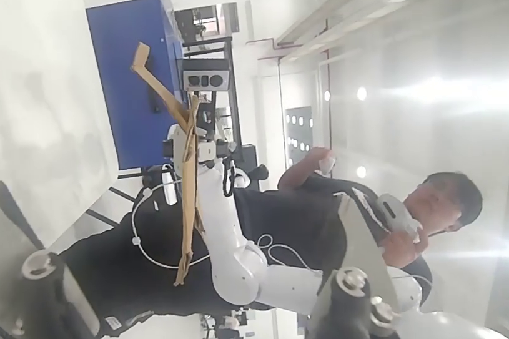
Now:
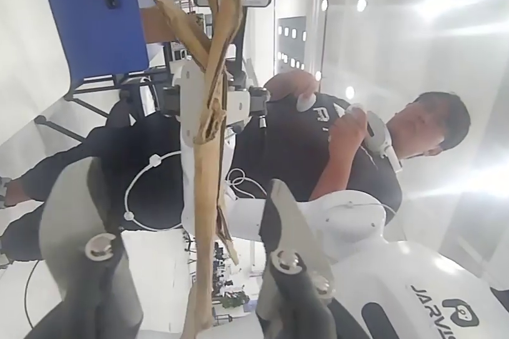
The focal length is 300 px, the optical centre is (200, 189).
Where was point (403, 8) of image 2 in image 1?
[402, 94]
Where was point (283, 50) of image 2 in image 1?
[292, 136]
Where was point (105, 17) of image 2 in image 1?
[148, 119]
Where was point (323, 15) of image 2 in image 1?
[327, 105]
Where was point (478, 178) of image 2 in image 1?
[508, 251]
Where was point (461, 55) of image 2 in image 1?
[467, 132]
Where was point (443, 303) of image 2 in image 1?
out of view
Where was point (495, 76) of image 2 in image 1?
[504, 149]
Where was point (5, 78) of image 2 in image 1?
[74, 171]
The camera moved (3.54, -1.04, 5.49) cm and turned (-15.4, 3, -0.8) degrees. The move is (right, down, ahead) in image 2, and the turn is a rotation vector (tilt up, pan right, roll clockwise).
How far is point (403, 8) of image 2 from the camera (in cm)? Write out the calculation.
In image 1: (402, 94)
Lens distortion: too large to triangulate
Depth by eye ≈ 486.5 cm
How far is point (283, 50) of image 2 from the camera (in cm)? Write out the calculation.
In image 1: (292, 136)
Lens distortion: small
With the camera's turn undone = (292, 136) rotated by (15.4, -3, 0.8) degrees = (284, 49)
Shift in x = 284 − 283 = 1 px, too small to triangulate
Depth by eye ≈ 705.9 cm
